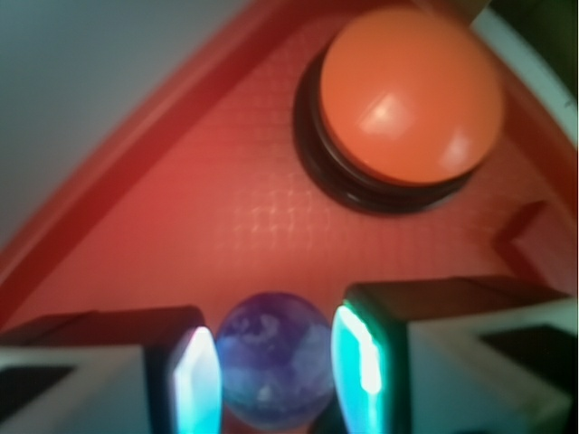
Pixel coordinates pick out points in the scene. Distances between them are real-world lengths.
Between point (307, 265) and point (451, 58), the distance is 10 cm.
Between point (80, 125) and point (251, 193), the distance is 9 cm.
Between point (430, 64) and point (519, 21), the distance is 12 cm.
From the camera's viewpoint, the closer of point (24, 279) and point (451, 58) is point (451, 58).
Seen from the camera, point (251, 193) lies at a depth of 14 cm.
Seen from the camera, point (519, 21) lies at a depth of 15 cm.
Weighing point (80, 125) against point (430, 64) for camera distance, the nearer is point (430, 64).
